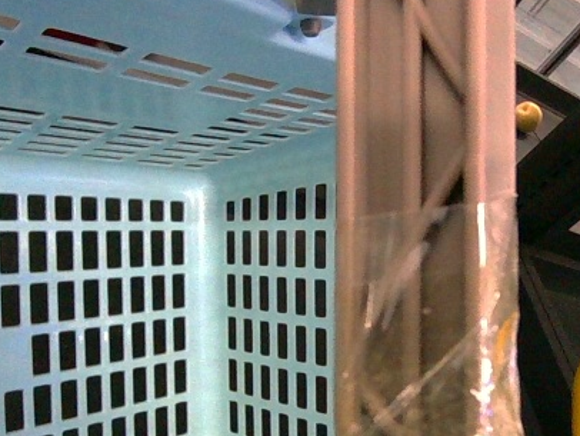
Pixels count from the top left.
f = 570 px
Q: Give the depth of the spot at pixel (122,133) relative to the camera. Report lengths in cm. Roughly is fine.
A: 27
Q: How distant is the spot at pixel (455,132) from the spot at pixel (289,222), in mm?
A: 252
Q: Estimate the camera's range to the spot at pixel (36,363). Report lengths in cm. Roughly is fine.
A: 31
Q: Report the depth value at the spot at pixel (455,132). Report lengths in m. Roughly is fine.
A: 0.07
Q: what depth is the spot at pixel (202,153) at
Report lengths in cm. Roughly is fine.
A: 32
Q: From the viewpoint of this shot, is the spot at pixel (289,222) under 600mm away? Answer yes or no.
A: yes
